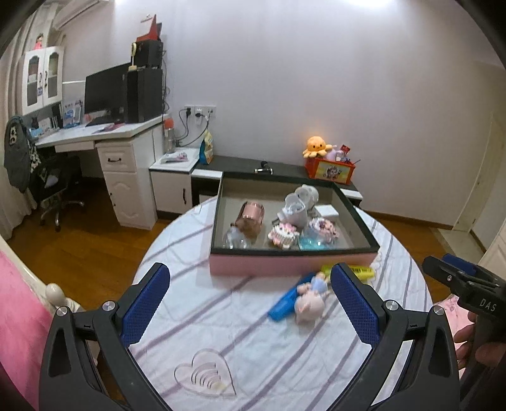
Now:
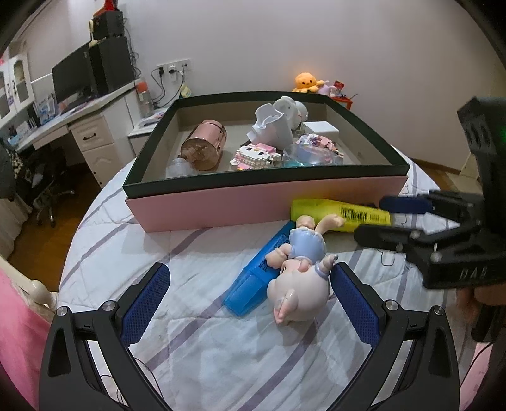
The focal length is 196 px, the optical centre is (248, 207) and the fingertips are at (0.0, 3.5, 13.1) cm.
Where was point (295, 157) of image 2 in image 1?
[308, 235]
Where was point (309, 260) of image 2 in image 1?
[319, 291]
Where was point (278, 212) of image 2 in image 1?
[297, 271]
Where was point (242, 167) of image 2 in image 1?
[276, 241]
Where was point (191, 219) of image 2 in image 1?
[246, 271]
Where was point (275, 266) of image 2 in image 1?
[301, 292]
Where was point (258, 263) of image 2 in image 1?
[288, 298]
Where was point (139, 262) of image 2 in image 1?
[211, 294]
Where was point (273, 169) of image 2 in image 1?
[297, 250]
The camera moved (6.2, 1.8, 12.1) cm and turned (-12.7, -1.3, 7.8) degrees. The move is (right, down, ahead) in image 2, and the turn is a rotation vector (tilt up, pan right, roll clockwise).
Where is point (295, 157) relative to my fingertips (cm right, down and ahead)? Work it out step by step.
Match in image 1: (308, 235)
Lens distortion: too large to triangulate
Depth by eye ≈ 21.5 cm
Right of the camera ≈ 5.4 cm
Down from the camera ≈ -5.8 cm
Offset = (right, down, depth) - fingertips = (5.4, -5.8, 21.5) - (0.0, 3.5, 13.1) = (5.4, -9.3, 8.4) cm
If I closed now, would that point be between the fingertips? no
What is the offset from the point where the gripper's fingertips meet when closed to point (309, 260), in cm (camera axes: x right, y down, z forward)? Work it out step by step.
Match in image 1: (319, 291)
Lens distortion: too large to triangulate
Depth by eye ≈ 11.8 cm
Right of the camera ≈ 3.9 cm
Down from the camera ≈ 3.4 cm
Offset = (right, down, depth) - fingertips = (3.9, 3.4, 11.8) - (0.0, 3.5, 13.1) = (3.9, -0.1, -1.3) cm
If I closed now, would that point be between the fingertips? maybe
